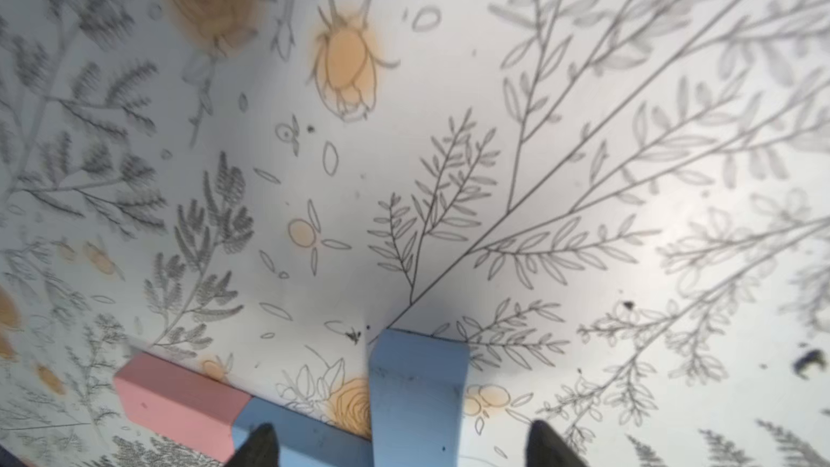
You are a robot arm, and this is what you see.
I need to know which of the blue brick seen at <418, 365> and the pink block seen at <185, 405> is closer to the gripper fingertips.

the blue brick

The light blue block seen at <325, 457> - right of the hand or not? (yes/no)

no

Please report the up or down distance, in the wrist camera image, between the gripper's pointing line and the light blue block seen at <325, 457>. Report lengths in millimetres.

48 millimeters down

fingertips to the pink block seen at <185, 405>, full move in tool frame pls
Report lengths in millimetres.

87 millimeters left, 39 millimeters down, 41 millimeters forward

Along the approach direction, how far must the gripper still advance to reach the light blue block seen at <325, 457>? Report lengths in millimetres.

about 26 millimeters

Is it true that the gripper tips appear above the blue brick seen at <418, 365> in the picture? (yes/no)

no

